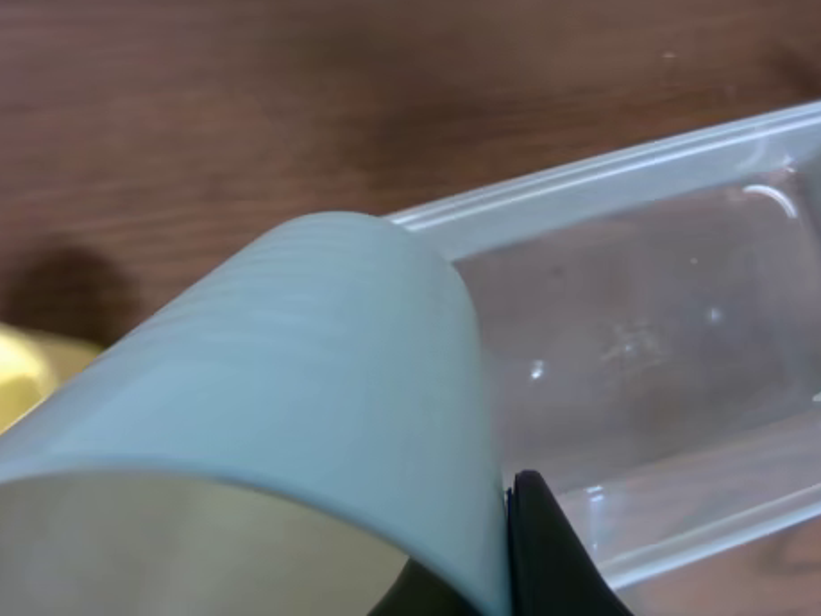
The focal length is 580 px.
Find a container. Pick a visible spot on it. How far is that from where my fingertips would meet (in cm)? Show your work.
Where the fingertips would meet: at (481, 500), depth ≈ 9.5 cm
Container: at (755, 355), depth ≈ 37.2 cm
Forward = object depth - fingertip depth = 37.2 - 9.5 = 27.7 cm
Right of the fingertips ≈ 17.3 cm
Down from the fingertips ≈ 0.5 cm
Total distance = √(forward² + right² + down²) = √(27.7² + 17.3² + 0.5²) = 32.7 cm
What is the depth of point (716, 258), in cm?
37.4
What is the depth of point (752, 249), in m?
0.377
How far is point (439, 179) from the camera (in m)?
0.361
